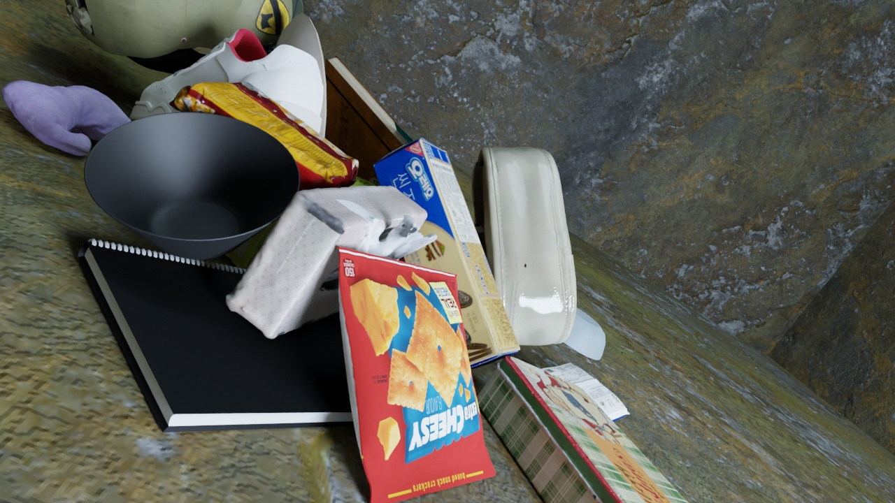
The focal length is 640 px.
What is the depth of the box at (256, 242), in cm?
60.0
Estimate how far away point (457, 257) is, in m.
0.550
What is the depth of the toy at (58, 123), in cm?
52.8
